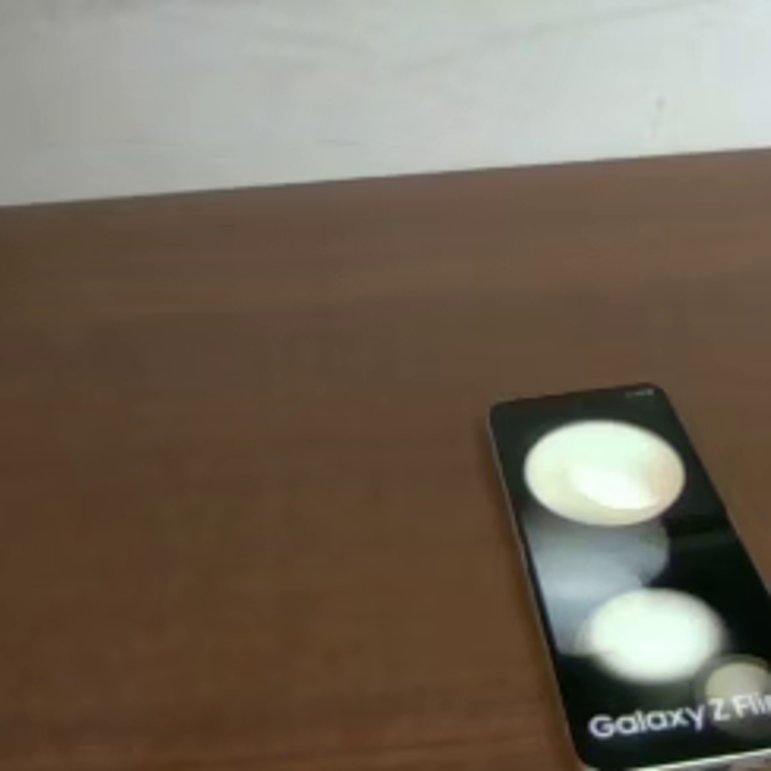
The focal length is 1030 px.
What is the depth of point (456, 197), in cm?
59.3
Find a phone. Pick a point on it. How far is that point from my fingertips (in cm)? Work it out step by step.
Where the fingertips would meet: pixel (430, 668), depth ≈ 9.5 cm
Phone: pixel (693, 696), depth ≈ 28.2 cm
Ahead = object depth − fingertip depth = 28.2 − 9.5 = 18.7 cm
Right of the fingertips ≈ 7.1 cm
Down from the fingertips ≈ 7.4 cm
Total distance = √(ahead² + right² + down²) = √(18.7² + 7.1² + 7.4²) = 21.3 cm
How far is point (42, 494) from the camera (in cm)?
38.9
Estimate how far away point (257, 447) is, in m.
0.405
